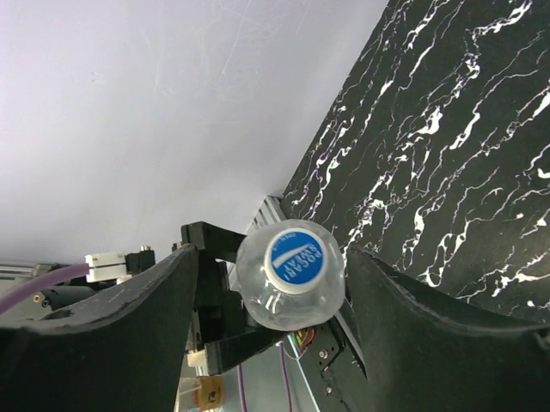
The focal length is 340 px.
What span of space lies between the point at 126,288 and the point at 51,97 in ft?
1.978

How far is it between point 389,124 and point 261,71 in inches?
10.29

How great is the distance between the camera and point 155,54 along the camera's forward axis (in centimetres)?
56.1

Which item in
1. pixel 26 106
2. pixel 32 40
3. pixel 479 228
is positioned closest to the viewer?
pixel 479 228

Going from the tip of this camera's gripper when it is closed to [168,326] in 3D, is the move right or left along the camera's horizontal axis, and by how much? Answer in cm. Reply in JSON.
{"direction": "left", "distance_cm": 3.2}

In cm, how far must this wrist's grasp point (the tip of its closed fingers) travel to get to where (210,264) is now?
13.2

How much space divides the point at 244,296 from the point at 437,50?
0.469 metres

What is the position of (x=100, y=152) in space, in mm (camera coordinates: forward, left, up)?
(632, 337, 108)

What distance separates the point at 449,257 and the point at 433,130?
175 millimetres

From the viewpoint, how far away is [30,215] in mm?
663

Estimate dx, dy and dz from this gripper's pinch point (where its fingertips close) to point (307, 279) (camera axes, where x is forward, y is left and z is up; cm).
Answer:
(0.6, -1.5, -1.3)

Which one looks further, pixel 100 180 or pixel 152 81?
pixel 100 180

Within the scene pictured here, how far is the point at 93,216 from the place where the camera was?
71.1 centimetres

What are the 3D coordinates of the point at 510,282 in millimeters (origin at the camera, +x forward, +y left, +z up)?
(353, -247, -78)

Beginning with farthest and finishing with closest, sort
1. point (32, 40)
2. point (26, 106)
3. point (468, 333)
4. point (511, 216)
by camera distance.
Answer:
point (26, 106)
point (32, 40)
point (511, 216)
point (468, 333)

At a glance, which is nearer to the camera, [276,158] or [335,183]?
[335,183]

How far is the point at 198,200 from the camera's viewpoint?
0.769 m

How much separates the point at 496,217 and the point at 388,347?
0.358 meters

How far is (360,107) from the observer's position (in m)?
0.599

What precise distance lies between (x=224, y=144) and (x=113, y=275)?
0.553 metres

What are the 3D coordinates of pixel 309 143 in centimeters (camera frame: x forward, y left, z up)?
(71.6, -6.7, 14.0)

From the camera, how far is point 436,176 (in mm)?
449

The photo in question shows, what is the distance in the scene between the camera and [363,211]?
0.550m

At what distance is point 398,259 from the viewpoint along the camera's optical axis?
47.7 centimetres

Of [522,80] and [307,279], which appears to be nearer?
[307,279]

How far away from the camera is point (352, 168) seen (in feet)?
1.933

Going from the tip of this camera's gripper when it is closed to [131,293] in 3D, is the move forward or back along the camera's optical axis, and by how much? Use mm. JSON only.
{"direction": "back", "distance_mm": 59}
